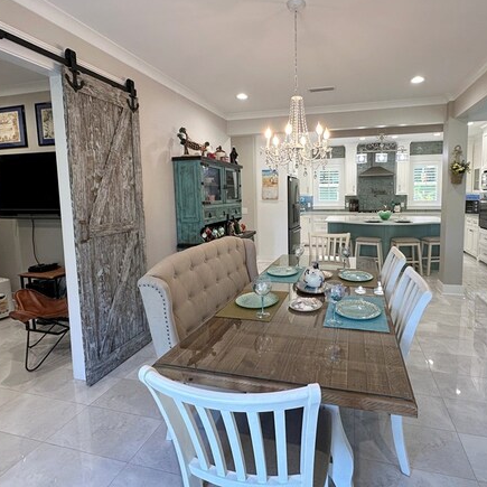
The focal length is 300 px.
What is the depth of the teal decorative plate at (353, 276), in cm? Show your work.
Edge pixels: (338, 274), (373, 277)
Actual span ≈ 28.2 cm
Span in pixels = √((373 − 338)² + (277 − 274)²) = 35 px
Depth = focal length × actual span ÷ span in pixels = 300 × 28.2 ÷ 35 = 241.7 cm
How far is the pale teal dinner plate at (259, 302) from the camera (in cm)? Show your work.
Edge pixels: (234, 300), (278, 301)
Actual span ≈ 27.5 cm
Span in pixels = √((278 − 234)² + (301 − 300)²) = 44 px
Depth = focal length × actual span ÷ span in pixels = 300 × 27.5 ÷ 44 = 187.5 cm
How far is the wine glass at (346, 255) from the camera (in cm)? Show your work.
Edge pixels: (345, 245), (346, 268)
Actual span ≈ 26.9 cm
Span in pixels = √((346 − 345)² + (268 − 245)²) = 23 px
Depth = focal length × actual span ÷ span in pixels = 300 × 26.9 ÷ 23 = 350.9 cm
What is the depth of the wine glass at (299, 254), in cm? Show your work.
Edge pixels: (300, 244), (294, 266)
Actual span ≈ 24.4 cm
Span in pixels = √((300 − 294)² + (266 − 244)²) = 23 px
Depth = focal length × actual span ÷ span in pixels = 300 × 24.4 ÷ 23 = 318.3 cm
